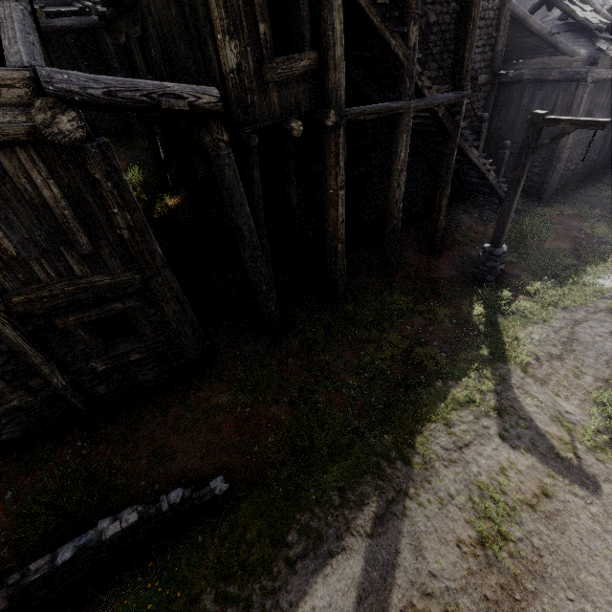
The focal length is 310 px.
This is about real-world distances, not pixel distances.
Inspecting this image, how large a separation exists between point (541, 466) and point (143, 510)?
658cm

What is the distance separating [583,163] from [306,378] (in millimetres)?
18778

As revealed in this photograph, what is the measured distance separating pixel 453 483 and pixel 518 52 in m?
18.3

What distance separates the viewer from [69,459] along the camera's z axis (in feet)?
19.1

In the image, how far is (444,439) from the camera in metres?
5.82

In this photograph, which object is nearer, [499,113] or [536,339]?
[536,339]

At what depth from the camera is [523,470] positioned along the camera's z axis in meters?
5.33

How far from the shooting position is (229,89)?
5.66 metres

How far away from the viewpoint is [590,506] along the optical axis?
4852 mm

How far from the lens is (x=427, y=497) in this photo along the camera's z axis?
5.03m

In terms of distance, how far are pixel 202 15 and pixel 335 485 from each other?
8473 millimetres

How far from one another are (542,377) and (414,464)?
3.87 meters

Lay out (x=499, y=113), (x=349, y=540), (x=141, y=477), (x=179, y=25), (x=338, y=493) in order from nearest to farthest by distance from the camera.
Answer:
(x=349, y=540) < (x=338, y=493) < (x=141, y=477) < (x=179, y=25) < (x=499, y=113)

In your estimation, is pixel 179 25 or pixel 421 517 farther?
pixel 179 25

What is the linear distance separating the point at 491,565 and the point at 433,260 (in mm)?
9175

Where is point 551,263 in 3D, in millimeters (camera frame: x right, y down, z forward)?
(8673, -1505, 10820)

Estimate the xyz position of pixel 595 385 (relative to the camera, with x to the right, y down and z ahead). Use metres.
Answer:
(6.30, 1.74, 6.67)

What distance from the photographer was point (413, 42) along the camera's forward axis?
7.12 metres

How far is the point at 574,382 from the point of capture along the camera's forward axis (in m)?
6.76

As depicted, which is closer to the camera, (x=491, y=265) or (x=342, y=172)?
(x=342, y=172)

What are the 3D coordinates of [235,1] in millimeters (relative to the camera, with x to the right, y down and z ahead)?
(-1183, -5128, 5152)

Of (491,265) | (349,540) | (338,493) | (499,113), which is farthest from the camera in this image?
(499,113)

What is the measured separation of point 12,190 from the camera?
14.6 ft
